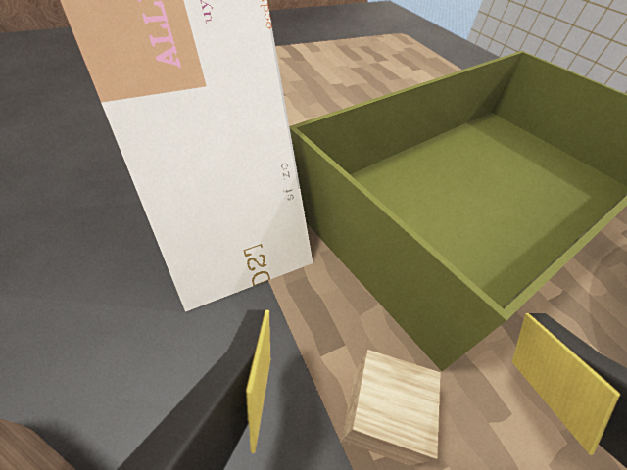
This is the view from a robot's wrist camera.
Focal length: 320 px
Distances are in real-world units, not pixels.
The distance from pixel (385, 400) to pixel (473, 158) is 22.5 cm.
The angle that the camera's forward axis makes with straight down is 40 degrees.
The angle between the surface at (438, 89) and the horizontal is 90 degrees.
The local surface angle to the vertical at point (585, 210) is 90 degrees.
